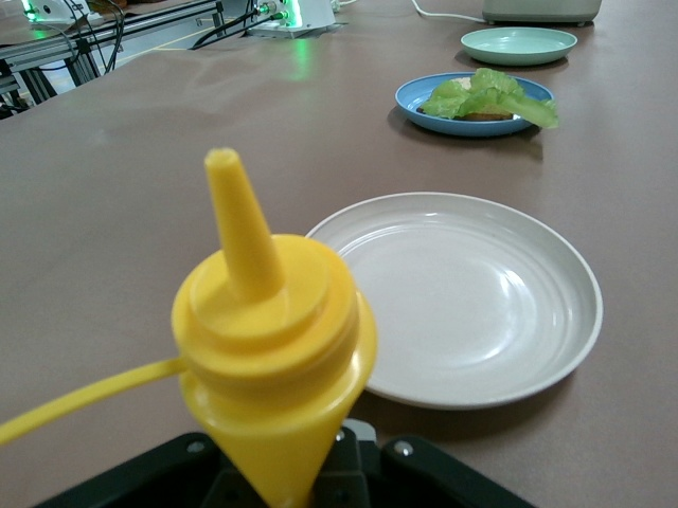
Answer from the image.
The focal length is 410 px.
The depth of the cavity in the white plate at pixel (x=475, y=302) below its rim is 2.4 centimeters.
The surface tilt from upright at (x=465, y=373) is 73°.
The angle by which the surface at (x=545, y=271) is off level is 22°.
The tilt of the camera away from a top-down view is 51°.
